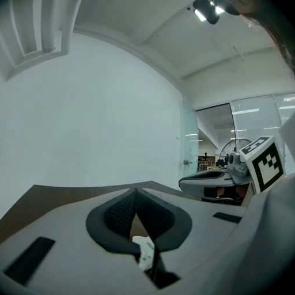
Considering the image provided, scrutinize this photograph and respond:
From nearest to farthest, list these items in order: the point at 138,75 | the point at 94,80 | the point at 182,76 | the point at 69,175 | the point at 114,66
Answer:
1. the point at 69,175
2. the point at 94,80
3. the point at 114,66
4. the point at 138,75
5. the point at 182,76

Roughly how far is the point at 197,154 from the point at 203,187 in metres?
2.55

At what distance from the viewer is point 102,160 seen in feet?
2.40

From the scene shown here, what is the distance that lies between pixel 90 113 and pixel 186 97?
241.1 cm

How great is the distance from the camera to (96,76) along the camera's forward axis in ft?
2.22

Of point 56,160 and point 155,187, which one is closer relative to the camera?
point 56,160

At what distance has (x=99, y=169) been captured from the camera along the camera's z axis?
2.321 ft

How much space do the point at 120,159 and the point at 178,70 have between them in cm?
341.5

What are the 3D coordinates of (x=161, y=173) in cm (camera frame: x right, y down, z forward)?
(22.9, 40.0, 130.9)

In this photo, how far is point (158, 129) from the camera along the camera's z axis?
4.218 feet

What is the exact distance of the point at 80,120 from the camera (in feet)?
1.98

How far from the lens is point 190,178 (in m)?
0.17

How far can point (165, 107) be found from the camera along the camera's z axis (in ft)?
4.72

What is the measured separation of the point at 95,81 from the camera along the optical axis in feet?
2.20

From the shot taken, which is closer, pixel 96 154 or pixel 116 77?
pixel 96 154

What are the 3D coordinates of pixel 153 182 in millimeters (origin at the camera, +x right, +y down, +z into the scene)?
(81, 439, 1043)

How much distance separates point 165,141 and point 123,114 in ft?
2.59
